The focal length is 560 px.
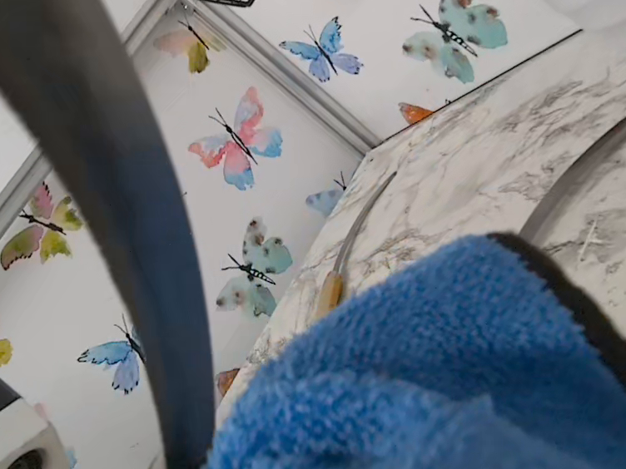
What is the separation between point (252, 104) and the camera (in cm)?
88.4

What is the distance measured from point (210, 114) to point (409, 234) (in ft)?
1.375

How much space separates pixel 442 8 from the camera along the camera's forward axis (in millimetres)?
658

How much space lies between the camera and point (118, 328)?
0.779 meters

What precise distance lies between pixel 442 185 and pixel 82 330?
520mm

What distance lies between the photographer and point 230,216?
85.7cm

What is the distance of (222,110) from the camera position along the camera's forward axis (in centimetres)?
86.7

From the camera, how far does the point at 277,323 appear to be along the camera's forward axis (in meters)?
0.756

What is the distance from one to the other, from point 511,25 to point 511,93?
8.9 cm

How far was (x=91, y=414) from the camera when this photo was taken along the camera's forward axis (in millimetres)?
750

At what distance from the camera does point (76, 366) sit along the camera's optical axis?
0.751m

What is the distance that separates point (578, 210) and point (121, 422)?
2.097ft

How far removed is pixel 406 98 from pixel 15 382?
0.658 m

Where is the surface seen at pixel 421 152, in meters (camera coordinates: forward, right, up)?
(0.693, 0.124, 0.089)

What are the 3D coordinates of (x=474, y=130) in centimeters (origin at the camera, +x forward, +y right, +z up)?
(60.8, 16.1, 9.8)

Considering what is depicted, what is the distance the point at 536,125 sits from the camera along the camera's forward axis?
1.654 feet

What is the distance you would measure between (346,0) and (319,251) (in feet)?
0.999

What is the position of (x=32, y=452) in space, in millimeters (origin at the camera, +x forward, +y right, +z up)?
(171, -93, -68)
